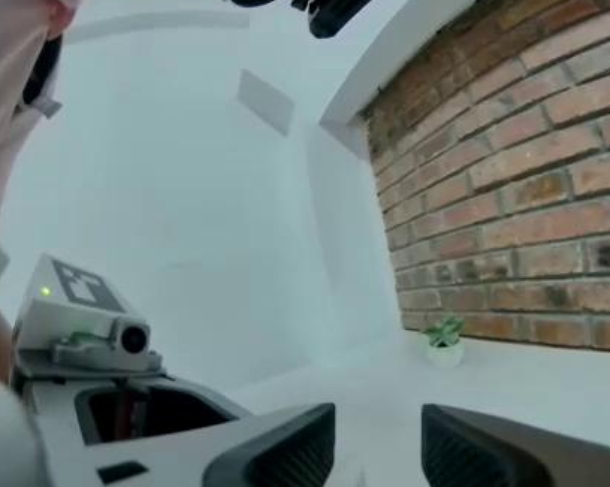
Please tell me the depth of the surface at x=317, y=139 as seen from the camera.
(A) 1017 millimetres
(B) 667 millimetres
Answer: B
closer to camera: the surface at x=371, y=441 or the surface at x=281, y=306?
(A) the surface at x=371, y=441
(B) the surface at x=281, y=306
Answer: A
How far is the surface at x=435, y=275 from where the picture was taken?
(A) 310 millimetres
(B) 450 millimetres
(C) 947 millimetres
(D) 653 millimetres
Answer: B
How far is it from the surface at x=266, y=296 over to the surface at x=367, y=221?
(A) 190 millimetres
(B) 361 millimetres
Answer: B
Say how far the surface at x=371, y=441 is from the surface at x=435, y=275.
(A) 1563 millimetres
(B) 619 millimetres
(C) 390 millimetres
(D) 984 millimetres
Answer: C
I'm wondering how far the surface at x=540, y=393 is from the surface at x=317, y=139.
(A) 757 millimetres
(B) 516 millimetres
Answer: A
